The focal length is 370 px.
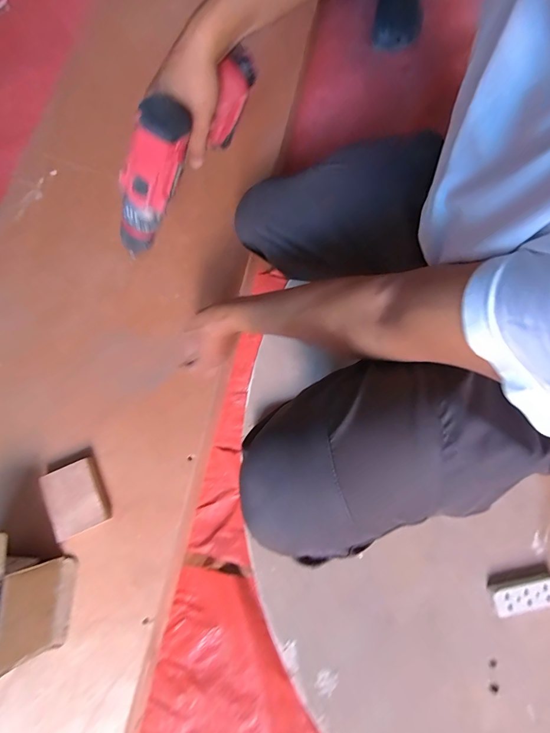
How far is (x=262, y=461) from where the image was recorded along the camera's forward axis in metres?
0.25

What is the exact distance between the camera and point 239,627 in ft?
2.03

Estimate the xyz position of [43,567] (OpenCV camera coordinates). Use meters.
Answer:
(-0.335, 0.291, 0.529)

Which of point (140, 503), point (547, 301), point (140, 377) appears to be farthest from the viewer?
point (140, 377)

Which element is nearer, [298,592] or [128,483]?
[128,483]

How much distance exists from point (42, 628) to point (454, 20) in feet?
4.50

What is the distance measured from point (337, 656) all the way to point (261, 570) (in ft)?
0.59

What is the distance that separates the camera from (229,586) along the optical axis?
636 millimetres

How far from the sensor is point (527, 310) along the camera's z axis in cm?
16.9

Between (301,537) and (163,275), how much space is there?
53.0 centimetres

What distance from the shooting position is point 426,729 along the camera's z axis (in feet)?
1.88

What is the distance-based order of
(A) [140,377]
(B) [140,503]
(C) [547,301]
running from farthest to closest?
1. (A) [140,377]
2. (B) [140,503]
3. (C) [547,301]

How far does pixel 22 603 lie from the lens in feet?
1.65

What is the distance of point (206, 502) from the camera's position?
0.67 metres

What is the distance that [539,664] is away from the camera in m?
0.59

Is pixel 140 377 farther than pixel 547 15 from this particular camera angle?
Yes

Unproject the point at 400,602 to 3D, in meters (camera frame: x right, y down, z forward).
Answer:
(0.219, 0.410, 0.636)

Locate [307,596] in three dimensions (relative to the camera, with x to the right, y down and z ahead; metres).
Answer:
(0.056, 0.395, 0.628)

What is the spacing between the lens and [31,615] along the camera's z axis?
506mm

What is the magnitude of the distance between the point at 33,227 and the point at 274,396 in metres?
0.53

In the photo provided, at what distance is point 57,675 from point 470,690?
63.4cm

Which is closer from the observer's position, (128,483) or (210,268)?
(128,483)

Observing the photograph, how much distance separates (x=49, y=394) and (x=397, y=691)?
73.2 centimetres
